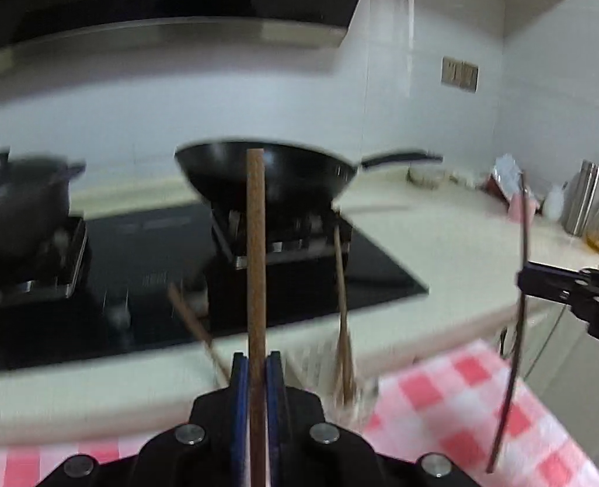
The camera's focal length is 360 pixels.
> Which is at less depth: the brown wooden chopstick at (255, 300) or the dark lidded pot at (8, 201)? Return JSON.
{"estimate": "brown wooden chopstick"}
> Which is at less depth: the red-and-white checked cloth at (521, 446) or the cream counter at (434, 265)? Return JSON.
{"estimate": "red-and-white checked cloth"}
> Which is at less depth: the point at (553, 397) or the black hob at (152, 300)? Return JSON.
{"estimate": "black hob at (152, 300)"}
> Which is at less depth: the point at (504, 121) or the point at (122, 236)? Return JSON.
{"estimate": "point at (122, 236)"}
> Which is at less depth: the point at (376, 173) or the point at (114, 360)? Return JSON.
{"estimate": "point at (114, 360)"}
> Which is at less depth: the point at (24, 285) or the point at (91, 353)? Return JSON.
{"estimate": "point at (91, 353)"}
